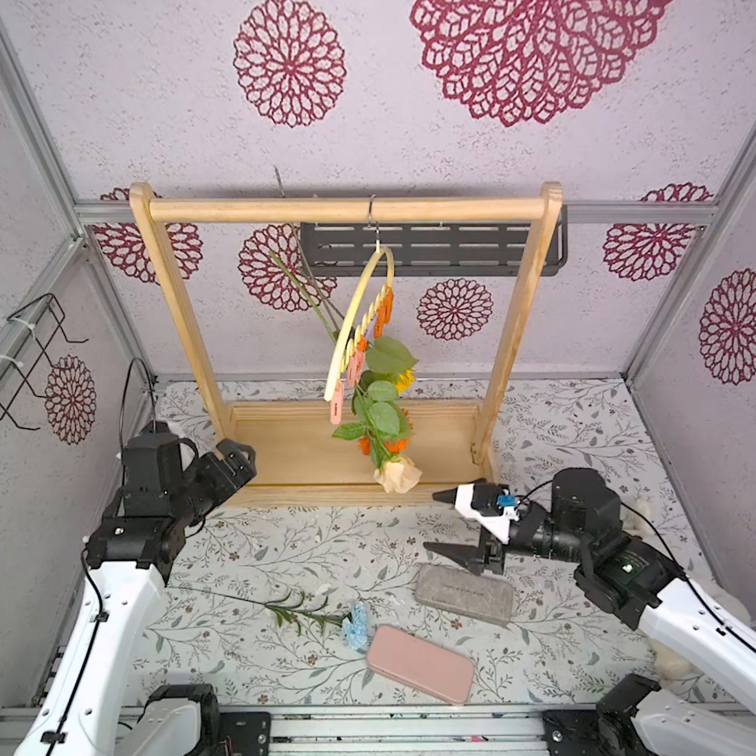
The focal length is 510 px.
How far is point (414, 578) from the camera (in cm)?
92.3
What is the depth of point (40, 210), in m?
0.886
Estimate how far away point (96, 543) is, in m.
0.525
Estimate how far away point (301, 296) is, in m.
1.115
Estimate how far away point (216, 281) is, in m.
1.076
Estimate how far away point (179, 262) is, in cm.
104.0
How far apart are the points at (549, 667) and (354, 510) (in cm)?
42.9
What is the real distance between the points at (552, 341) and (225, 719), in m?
1.022
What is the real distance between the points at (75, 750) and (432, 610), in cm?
59.5
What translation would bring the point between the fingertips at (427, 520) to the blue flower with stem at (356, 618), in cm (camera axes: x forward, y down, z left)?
14.2, 18.3, 9.8
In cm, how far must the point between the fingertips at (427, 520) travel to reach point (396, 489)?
14.7
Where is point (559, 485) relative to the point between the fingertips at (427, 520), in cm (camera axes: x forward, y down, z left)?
-11.8, -6.0, -13.1
